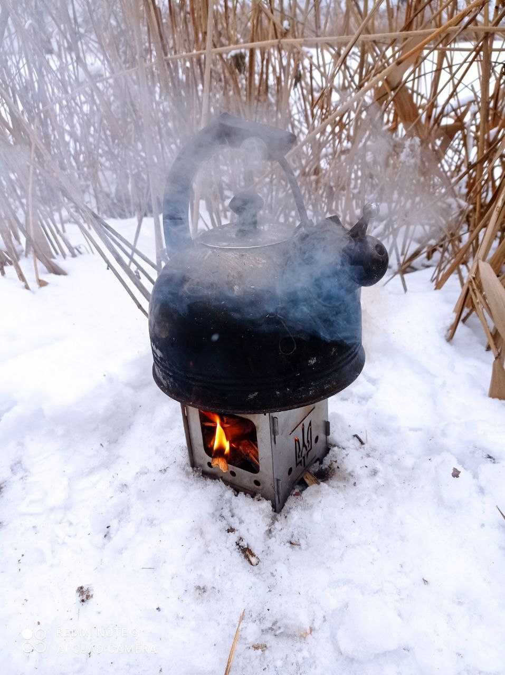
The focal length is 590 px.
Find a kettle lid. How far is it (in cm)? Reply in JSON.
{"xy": [245, 236], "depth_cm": 51.9}
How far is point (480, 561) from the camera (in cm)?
56.3
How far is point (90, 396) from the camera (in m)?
0.75
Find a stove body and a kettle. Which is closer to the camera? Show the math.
Stove body: pixel (274, 450), depth ≈ 59.3 cm
Kettle: pixel (256, 293), depth ≈ 47.7 cm
Comparison: 47.7 < 59.3
Closer: kettle
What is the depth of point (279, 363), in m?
0.48
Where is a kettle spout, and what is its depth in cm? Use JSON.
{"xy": [366, 251], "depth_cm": 45.6}
